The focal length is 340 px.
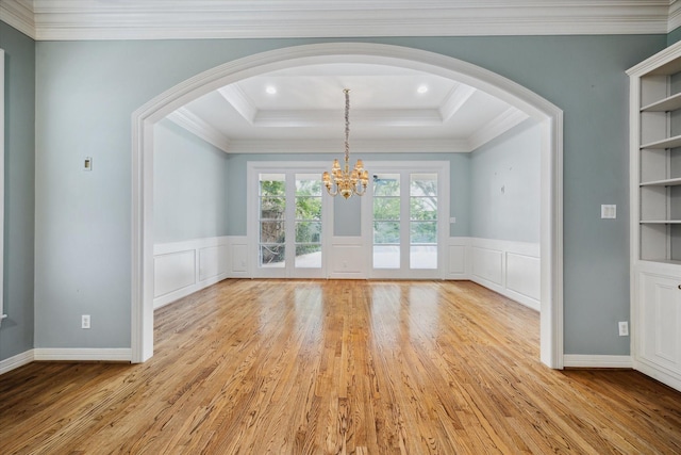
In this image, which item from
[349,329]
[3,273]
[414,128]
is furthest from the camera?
[414,128]

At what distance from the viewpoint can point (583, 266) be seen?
277 cm

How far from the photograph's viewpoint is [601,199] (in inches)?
109

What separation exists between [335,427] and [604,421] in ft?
5.24

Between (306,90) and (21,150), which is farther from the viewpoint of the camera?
(306,90)

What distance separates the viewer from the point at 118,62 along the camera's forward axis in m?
2.88

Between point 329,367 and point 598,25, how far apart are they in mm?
3541

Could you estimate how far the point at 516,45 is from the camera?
2.82 m

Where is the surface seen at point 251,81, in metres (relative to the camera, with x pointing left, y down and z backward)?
(1.20, -1.98, -4.61)

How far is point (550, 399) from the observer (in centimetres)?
227

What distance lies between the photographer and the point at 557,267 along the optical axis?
2.76 m

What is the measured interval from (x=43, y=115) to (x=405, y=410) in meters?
3.65

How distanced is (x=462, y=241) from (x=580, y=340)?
4216mm

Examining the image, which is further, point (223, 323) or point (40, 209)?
point (223, 323)

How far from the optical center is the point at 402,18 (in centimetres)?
278

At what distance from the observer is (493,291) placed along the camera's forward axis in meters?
5.86

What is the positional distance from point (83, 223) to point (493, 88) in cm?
362

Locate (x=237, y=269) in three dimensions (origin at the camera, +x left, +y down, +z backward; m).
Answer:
(2.14, 0.86, -7.08)

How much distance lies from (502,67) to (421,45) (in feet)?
2.29

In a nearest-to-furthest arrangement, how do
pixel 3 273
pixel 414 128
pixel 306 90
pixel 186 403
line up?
pixel 186 403, pixel 3 273, pixel 306 90, pixel 414 128

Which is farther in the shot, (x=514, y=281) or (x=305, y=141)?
(x=305, y=141)

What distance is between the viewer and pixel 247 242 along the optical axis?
7.07 metres

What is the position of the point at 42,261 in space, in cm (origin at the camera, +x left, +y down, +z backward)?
(251, 29, -286)
